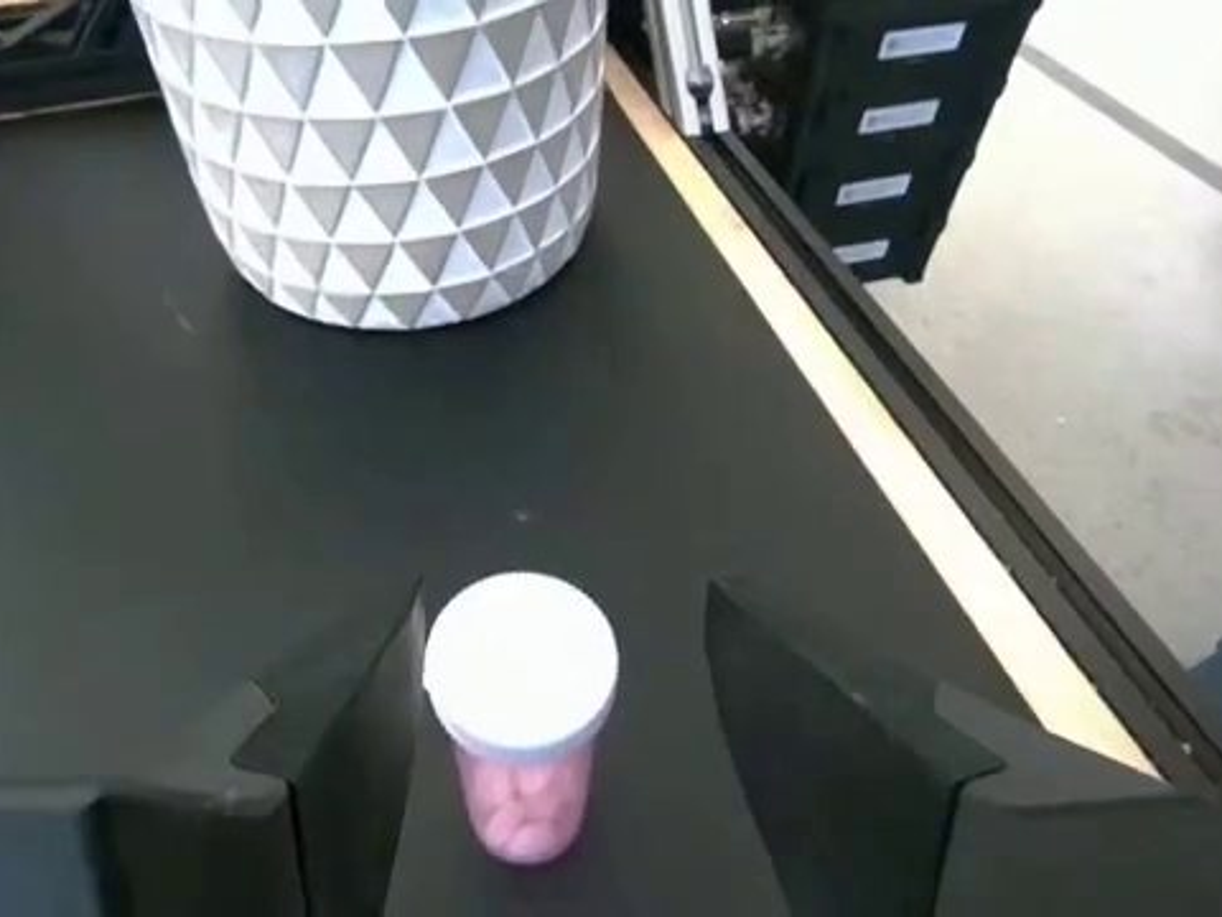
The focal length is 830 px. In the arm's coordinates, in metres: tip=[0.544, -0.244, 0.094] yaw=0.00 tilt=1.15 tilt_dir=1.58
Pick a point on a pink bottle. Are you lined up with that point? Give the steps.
Pink bottle: at (520, 739)
Spot straight below the gripper: (566, 643)
Error right in the image ≈ -0.007 m
Error up in the image ≈ -0.012 m
Image right, in the arm's axes = (cos(yaw), sin(yaw)) = (cos(0.00), sin(0.00)) = (1.000, 0.000)
Image up, in the arm's axes = (-sin(yaw), cos(yaw)) = (0.000, 1.000)
Move = error right × image right + error up × image up = -0.007 × (1.000, 0.000) + (-0.012) × (0.000, 1.000) = (-0.007, -0.012) m
New position = tip + move = (0.544, -0.244) + (-0.007, -0.012) = (0.537, -0.256) m
Length of the move = √((-0.007)² + (-0.012)²) = 0.014 m
Lined up (within 0.02 m)? 0.014 < 0.02, so yes
